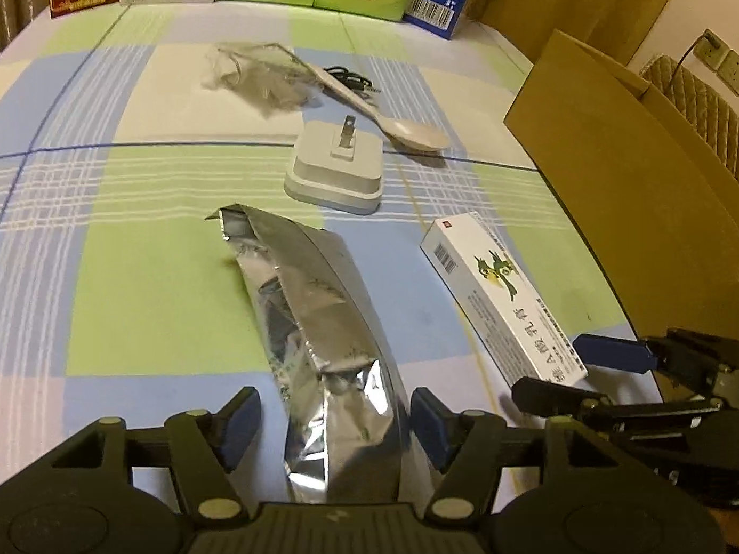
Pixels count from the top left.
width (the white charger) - 5.7 centimeters
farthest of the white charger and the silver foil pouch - The white charger
